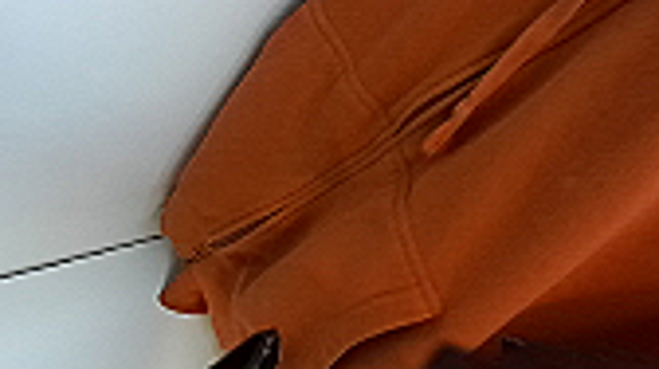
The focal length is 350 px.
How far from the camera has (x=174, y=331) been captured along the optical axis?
0.440 m

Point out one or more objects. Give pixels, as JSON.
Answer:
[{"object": "orange cloth", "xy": [394, 198]}]
